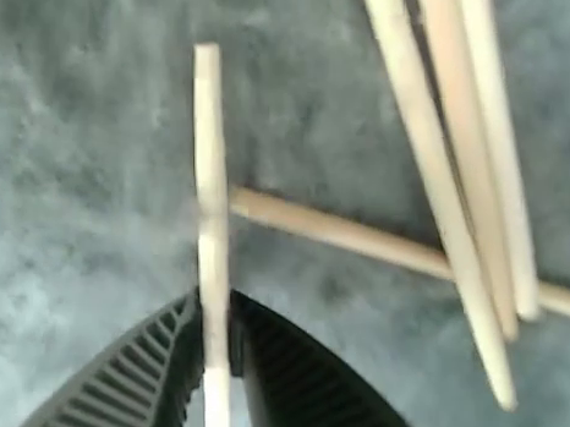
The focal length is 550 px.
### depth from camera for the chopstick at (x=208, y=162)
12.6 cm

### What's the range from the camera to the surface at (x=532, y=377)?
16.1 cm

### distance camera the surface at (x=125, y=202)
13.0 cm

